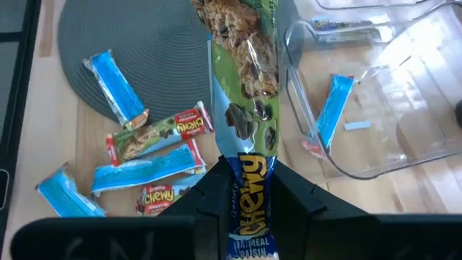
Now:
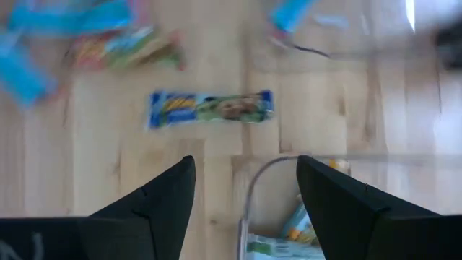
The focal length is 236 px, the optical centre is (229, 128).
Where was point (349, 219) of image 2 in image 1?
on the gripper
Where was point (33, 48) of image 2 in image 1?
[107, 203]
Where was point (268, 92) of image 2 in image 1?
hidden
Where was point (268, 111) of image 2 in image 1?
hidden
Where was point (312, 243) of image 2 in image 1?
out of view
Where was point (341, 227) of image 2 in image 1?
on the gripper
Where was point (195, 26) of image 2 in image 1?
hidden
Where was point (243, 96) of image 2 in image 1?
hidden
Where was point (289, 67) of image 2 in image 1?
[335, 175]
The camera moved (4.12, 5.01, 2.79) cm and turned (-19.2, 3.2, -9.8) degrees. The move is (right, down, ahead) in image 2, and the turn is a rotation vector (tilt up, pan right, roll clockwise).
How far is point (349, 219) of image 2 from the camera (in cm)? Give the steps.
Same point in image 1: it moves with the camera, so can't triangulate
Estimated depth: about 6.8 cm
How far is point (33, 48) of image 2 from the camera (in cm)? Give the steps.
Same point in image 1: (107, 203)
Lens distortion: small
With the camera's turn undone = (107, 203) rotated by (19.2, -3.2, 9.8) degrees = (90, 100)
Disparity in x = 90 - 33 = 57 px
Pixels from centre = 90 - 229 = -139 px
Depth = (focal length * move right - pixels from centre * move ahead) / disparity = (236 * 4.12 - (-139) * 2.79) / 57 = (972.32 - (-387.81)) / 57 = 1360.13 / 57 = 23.9 cm
